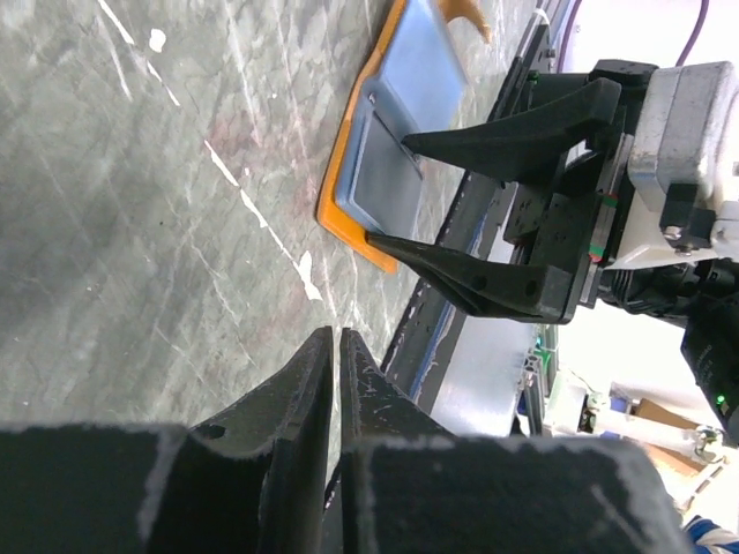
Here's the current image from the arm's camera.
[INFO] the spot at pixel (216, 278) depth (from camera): 20.6cm
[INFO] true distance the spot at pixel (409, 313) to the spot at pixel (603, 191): 18.5cm
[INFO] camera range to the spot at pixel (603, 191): 23.7cm
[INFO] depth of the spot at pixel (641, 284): 26.0cm
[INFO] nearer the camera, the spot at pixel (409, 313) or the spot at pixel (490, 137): The spot at pixel (490, 137)
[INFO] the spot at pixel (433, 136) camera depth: 29.1cm
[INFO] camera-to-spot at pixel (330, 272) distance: 28.2cm
